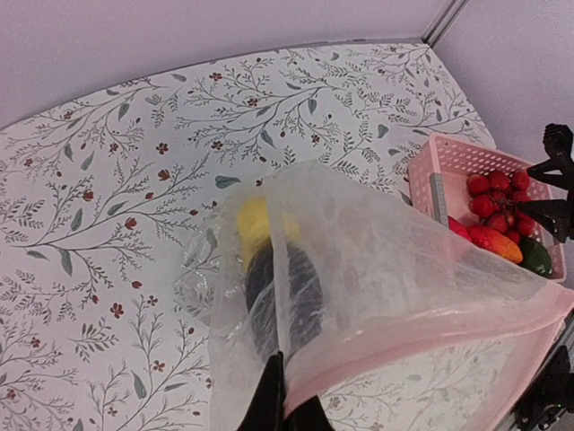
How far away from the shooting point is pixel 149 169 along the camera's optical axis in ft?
1.20

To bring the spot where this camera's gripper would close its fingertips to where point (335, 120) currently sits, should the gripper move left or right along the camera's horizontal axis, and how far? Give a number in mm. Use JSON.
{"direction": "right", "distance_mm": 78}

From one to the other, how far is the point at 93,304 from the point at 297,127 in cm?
35.6

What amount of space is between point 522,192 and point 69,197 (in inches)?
26.57

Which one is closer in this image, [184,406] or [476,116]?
[184,406]

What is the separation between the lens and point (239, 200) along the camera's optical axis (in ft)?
1.22

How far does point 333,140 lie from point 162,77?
27.7 cm

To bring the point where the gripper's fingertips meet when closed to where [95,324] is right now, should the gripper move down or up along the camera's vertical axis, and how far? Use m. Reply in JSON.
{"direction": "down", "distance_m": 0.079}

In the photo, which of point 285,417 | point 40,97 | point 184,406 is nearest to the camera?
point 285,417

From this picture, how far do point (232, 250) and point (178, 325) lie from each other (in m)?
0.11

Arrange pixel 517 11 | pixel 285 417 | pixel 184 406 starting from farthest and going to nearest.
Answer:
pixel 517 11
pixel 184 406
pixel 285 417

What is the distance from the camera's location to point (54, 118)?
35.8 cm

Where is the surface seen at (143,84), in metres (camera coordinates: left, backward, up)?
(0.212, -0.404, 0.192)

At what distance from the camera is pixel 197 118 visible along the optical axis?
1.317 feet

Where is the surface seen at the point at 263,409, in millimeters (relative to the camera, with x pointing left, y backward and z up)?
(5, -64, -48)

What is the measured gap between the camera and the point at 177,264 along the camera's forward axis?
0.34m

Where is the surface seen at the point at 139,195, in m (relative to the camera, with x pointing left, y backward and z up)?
(0.180, -0.351, 0.020)

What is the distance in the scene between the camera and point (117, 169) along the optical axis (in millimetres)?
356

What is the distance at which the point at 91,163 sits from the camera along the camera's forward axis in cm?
35.1

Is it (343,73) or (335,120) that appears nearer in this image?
(335,120)

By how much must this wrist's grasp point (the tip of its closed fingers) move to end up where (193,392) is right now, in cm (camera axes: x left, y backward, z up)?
(10.2, -19.7, -15.0)

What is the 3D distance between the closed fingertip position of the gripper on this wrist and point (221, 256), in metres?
0.26

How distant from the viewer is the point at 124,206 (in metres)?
0.34

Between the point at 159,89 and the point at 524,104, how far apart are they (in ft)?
2.22

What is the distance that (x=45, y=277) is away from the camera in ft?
0.96

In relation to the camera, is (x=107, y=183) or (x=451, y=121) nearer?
(x=107, y=183)

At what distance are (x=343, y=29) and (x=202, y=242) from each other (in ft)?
1.52
